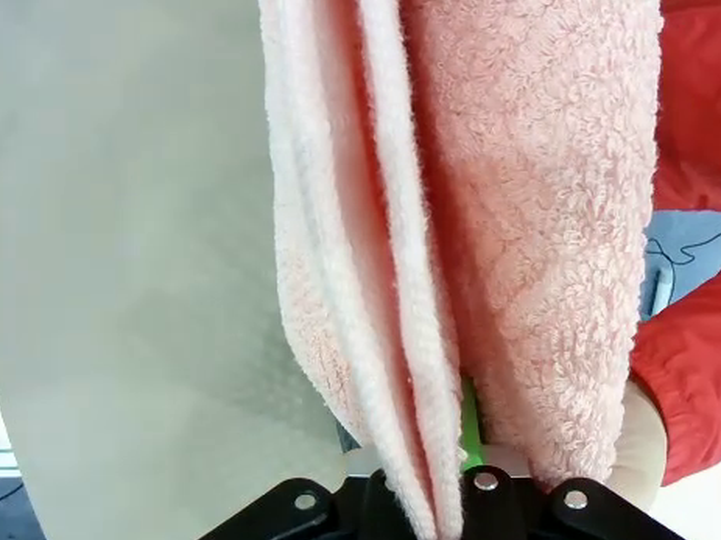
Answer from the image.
The depth at point column 105, row 204 is 48 centimeters.
Seen from the camera, point column 69, row 467 lies further off than point column 111, row 136 by about 8 centimeters.
Looking through the camera, point column 147, row 0 is about 44 centimeters away.
Going straight from point column 69, row 467 to point column 147, row 0 covers 49 centimeters.
The straight-line distance between point column 47, row 39 and point column 206, row 436 is 43 centimeters.
Point column 47, row 39 lies at roughly 42 centimeters from the camera.
The direct distance between point column 111, row 136 and point column 105, row 204 works out to 6 centimeters.
